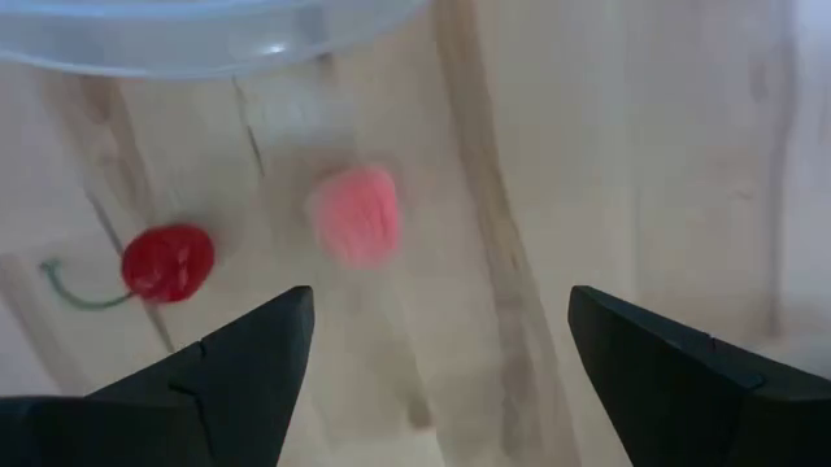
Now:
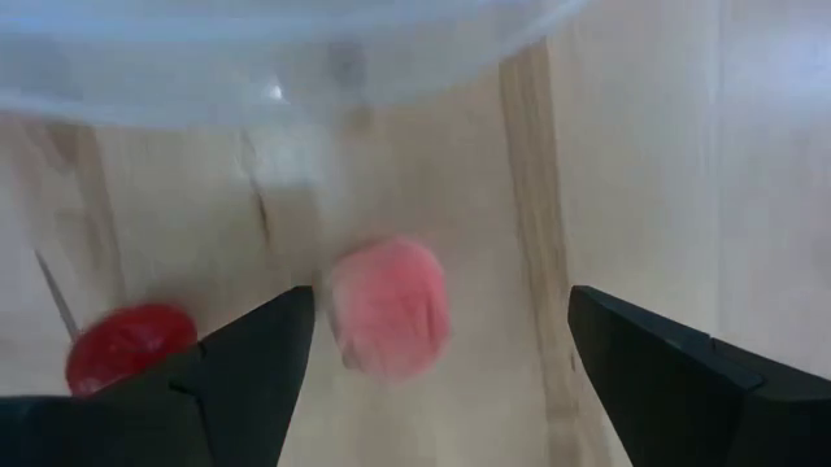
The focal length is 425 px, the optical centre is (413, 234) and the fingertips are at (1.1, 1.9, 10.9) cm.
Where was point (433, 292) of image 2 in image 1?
[385, 202]
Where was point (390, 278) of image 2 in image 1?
[355, 194]
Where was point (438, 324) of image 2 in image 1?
[389, 225]
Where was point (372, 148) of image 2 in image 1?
[339, 91]
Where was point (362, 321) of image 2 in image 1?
[333, 225]
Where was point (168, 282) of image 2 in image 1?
[188, 210]
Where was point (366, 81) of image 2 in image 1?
[329, 34]
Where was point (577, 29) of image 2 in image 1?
out of view
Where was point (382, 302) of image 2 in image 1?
[348, 212]
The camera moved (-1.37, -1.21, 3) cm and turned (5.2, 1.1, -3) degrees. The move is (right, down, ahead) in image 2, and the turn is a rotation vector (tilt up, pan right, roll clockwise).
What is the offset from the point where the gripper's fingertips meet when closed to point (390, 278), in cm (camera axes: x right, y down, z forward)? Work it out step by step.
Match in image 1: (355, 194)
Lens distortion: small
With the camera's turn undone = (355, 194) rotated by (-5.2, -1.1, 3) degrees = (348, 229)
Parallax in y = 229 - 278 = -49 px
Pixels from centre = 229 - 234 = -5 px
Depth = (focal length * move down - pixels from centre * move ahead) / parallax = (425 * (-1.21) - (-5) * 3) / (-49) = (-514.25 - (-15)) / (-49) = -499.25 / (-49) = 10.2 cm
Right of the camera = (x - centre x) * depth / focal length = (390 - 413) * 10.2 / 425 = -0.6 cm
Down from the camera = (y - centre y) * depth / focal length = (278 - 234) * 10.2 / 425 = 1.1 cm
Offset = (right, down, depth) - fingertips = (-0.6, 1.1, 10.2) - (1.1, 1.9, 10.9) = (-1.7, -0.8, -0.7) cm
Between the fingers? yes
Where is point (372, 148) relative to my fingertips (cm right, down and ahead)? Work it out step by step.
Match in image 1: (339, 91)
Lens distortion: small
With the camera's turn undone = (339, 91) rotated by (-5.2, -1.1, 3) degrees = (339, 129)
Parallax in x = 339 - 372 = -33 px
Pixels from centre = 339 - 413 = -74 px
Depth = (focal length * move right - pixels from centre * move ahead) / parallax = (425 * (-1.37) - (-74) * 3) / (-33) = (-582.25 - (-222)) / (-33) = -360.25 / (-33) = 10.9 cm
Right of the camera = (x - centre x) * depth / focal length = (372 - 413) * 10.9 / 425 = -1.1 cm
Down from the camera = (y - centre y) * depth / focal length = (148 - 234) * 10.9 / 425 = -2.2 cm
Offset = (right, down, depth) - fingertips = (-1.1, -2.2, 10.9) - (1.1, 1.9, 10.9) = (-2.2, -4.1, 0.0) cm
Between the fingers? no
